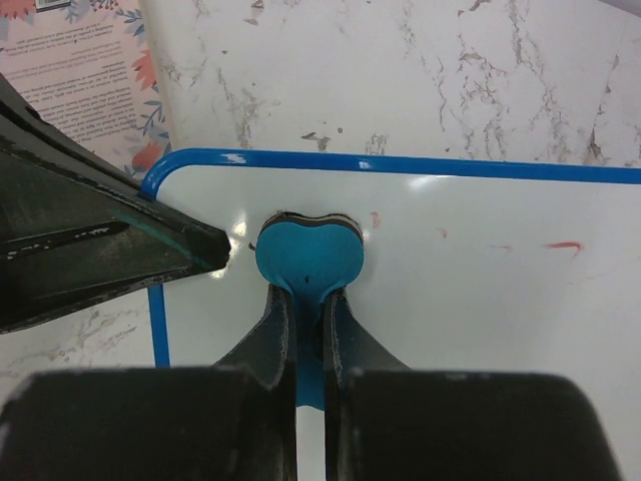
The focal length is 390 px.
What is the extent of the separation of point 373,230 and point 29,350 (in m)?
0.25

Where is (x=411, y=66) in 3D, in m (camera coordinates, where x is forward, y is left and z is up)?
(0.326, -0.078, 0.147)

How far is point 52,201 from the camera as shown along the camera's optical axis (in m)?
0.12

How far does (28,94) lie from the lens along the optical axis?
0.28m

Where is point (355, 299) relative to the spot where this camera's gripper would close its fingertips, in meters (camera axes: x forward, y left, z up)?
(0.007, -0.016, -0.002)

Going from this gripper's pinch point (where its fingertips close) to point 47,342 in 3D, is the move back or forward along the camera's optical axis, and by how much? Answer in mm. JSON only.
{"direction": "forward", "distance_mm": 106}

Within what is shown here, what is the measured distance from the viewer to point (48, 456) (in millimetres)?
31

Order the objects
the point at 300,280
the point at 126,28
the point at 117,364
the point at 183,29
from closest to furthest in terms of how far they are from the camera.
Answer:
the point at 300,280 → the point at 117,364 → the point at 126,28 → the point at 183,29

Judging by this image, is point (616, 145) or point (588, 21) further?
point (588, 21)

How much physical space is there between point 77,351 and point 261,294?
0.580 ft

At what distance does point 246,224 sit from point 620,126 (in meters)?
0.34

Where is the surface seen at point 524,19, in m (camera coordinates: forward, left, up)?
(0.345, -0.184, 0.198)

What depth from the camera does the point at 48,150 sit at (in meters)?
0.12

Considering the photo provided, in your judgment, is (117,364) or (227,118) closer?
(117,364)

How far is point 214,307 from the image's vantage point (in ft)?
0.51

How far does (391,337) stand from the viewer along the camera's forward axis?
159mm

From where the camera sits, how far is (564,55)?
33.6 cm

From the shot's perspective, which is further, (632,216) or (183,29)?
(183,29)

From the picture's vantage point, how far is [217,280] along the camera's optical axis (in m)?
0.15

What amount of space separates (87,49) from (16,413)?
1.100 ft

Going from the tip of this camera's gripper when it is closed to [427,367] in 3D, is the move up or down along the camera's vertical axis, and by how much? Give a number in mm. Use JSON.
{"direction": "down", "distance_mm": 31}

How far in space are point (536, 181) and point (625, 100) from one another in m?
0.27

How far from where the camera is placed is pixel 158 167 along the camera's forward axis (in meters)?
0.14

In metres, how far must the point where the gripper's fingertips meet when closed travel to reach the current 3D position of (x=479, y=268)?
0.07

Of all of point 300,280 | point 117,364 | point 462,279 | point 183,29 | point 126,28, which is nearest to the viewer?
point 300,280

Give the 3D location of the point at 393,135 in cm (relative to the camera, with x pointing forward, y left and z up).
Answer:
(30.8, -5.9, 8.3)

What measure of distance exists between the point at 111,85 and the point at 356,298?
24.8cm
